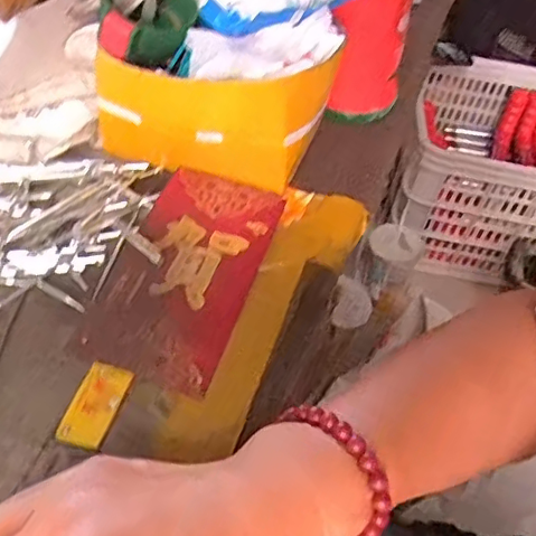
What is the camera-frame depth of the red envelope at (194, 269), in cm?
40.7
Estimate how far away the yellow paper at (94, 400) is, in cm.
33.3
